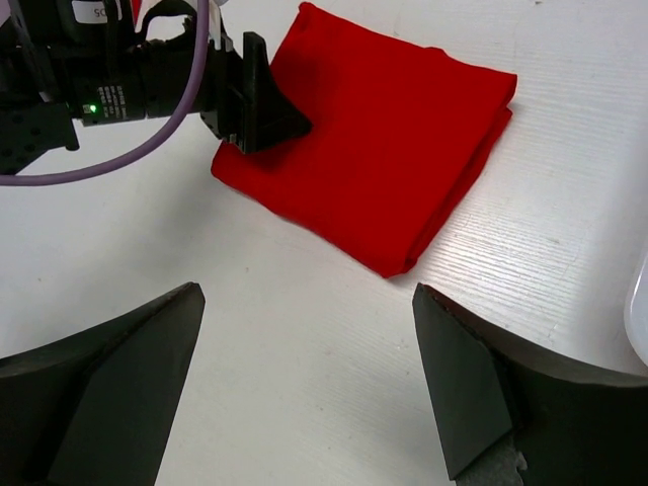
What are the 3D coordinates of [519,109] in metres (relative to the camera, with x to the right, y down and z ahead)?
(0.176, -0.125, 0.353)

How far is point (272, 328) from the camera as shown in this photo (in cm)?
41.2

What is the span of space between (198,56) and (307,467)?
368mm

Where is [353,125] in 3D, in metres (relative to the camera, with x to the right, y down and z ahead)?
(0.029, -0.123, 0.394)

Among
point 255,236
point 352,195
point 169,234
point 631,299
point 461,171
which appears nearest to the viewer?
point 631,299

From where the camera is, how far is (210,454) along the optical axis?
417 mm

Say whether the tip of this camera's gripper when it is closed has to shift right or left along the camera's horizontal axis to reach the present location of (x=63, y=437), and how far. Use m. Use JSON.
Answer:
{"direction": "left", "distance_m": 0.041}

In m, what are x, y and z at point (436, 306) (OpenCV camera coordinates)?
(0.035, 0.018, 0.122)

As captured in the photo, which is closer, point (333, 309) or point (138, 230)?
point (333, 309)

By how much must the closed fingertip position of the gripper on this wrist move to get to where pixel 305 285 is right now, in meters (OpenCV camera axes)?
(-0.013, 0.020, 0.257)

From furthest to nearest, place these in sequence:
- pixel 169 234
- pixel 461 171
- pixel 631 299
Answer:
pixel 169 234, pixel 461 171, pixel 631 299

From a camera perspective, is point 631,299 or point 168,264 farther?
point 168,264

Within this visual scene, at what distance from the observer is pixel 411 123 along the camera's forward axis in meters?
0.362

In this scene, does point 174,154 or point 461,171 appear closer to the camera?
point 461,171

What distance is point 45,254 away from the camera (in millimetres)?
575

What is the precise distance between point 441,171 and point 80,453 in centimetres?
31.7

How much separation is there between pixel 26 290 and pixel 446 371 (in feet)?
2.177

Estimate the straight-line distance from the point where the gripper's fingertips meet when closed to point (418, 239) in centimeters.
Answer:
20.7

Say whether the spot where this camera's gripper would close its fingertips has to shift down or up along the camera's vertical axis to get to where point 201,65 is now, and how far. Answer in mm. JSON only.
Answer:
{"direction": "up", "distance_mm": 154}

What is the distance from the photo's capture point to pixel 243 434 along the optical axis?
1.330ft

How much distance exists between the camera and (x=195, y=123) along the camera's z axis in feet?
1.646

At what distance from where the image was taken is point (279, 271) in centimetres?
41.9

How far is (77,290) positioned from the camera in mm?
535

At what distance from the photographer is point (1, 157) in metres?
0.273

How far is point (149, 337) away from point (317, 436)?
31.4cm

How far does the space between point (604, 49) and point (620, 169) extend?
0.108 m

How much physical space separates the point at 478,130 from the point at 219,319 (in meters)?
0.322
